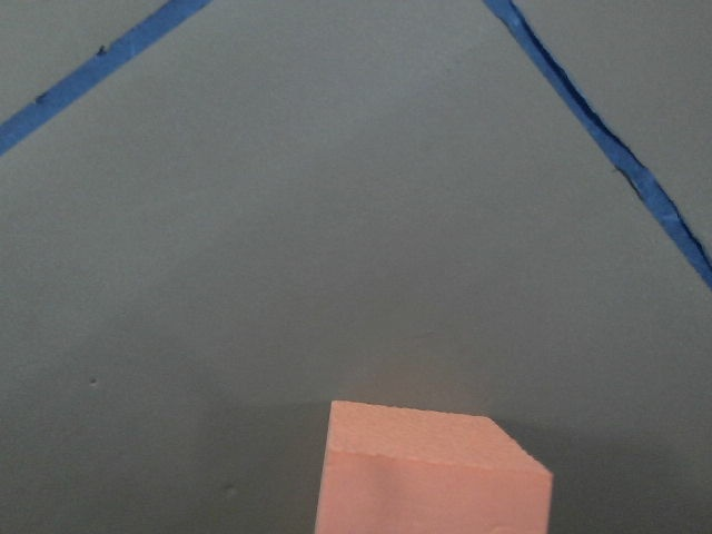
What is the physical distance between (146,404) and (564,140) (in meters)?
0.188

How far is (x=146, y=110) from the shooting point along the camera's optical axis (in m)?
0.198

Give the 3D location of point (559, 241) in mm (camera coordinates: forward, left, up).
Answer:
(198, -77, 11)

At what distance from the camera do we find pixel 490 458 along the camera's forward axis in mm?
147

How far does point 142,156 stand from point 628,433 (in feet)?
0.694

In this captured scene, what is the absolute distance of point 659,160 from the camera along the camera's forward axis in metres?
0.199

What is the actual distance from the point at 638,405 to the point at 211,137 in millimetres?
191

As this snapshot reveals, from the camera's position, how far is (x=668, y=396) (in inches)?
7.69

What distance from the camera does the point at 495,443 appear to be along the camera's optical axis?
0.164 m

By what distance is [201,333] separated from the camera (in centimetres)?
19.4

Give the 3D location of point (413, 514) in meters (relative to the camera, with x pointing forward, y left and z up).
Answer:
(0.137, -0.015, -0.065)

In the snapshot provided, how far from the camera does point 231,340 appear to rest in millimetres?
195

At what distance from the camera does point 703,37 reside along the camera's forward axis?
0.661 ft

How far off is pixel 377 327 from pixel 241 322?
0.168 feet

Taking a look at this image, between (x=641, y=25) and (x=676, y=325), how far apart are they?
0.386 ft

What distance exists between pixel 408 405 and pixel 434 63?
131mm

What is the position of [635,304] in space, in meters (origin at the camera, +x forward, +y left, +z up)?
(0.197, -0.106, -0.013)

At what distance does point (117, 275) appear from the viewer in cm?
19.5
